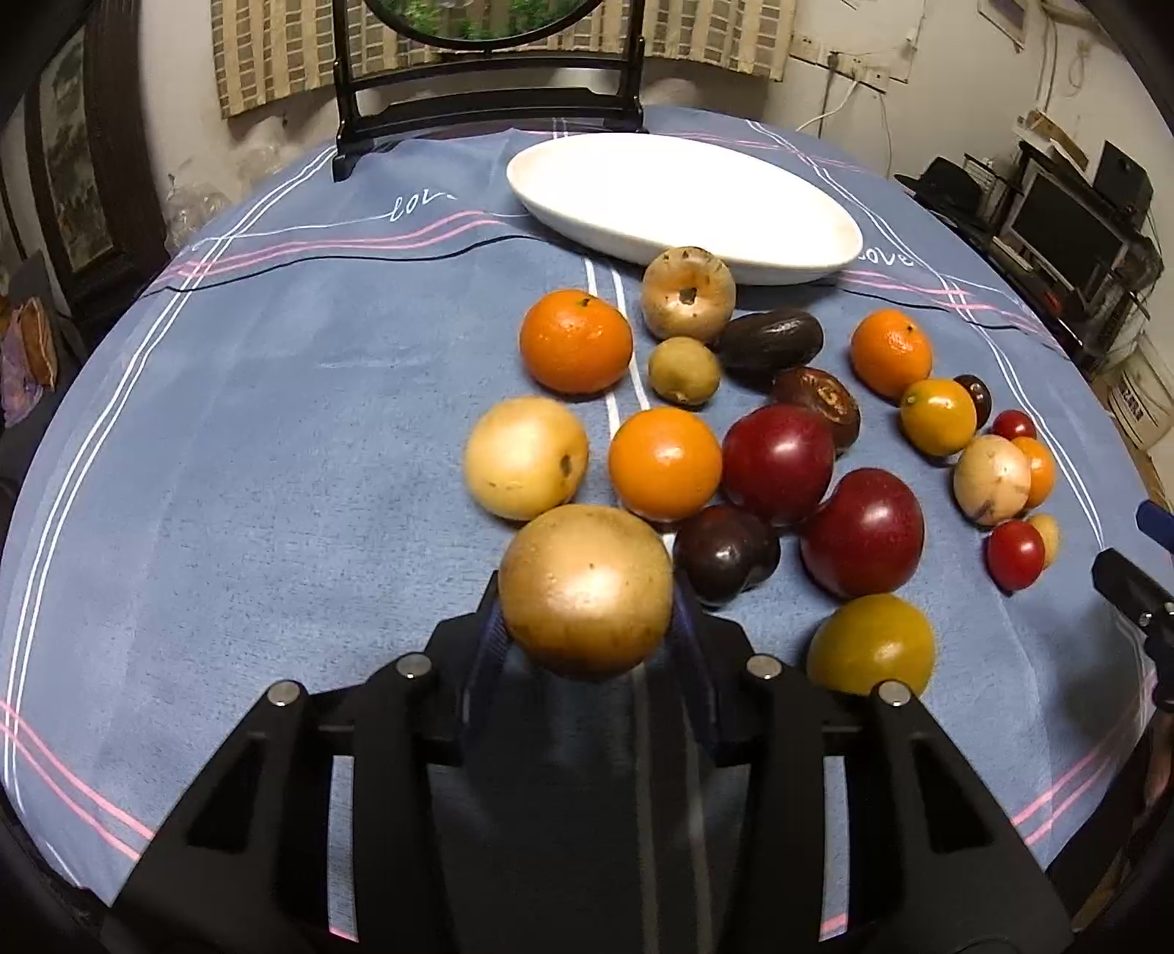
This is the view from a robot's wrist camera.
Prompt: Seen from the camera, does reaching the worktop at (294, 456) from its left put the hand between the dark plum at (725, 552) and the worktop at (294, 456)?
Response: no

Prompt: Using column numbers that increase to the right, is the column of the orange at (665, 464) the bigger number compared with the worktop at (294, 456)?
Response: yes

